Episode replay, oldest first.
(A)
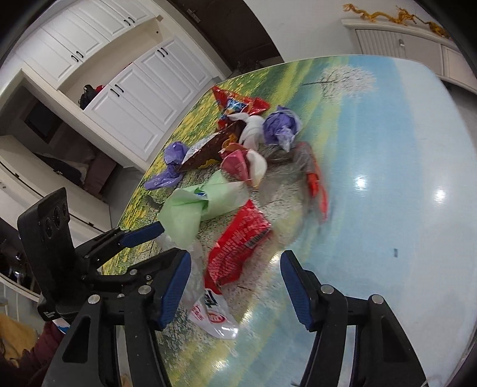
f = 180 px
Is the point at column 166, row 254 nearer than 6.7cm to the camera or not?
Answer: no
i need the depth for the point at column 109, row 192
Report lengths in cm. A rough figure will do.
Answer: 244cm
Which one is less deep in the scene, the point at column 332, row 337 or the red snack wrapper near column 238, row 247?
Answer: the point at column 332, row 337
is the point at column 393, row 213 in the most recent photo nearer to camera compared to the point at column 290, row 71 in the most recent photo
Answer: yes
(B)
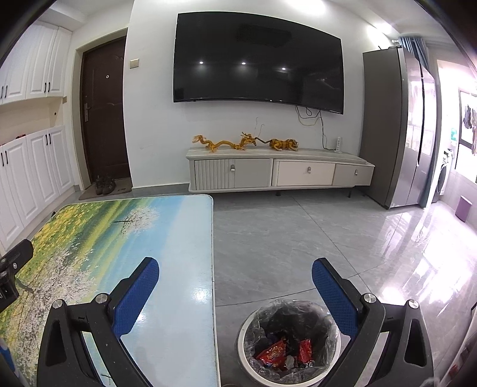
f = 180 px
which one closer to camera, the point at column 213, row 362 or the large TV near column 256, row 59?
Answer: the point at column 213, row 362
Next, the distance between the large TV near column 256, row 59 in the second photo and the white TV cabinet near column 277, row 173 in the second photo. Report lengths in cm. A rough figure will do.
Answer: 98cm
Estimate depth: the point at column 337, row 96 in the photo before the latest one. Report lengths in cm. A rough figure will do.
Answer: 18cm
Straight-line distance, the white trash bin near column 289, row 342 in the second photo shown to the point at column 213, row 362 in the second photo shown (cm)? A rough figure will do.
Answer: 40cm
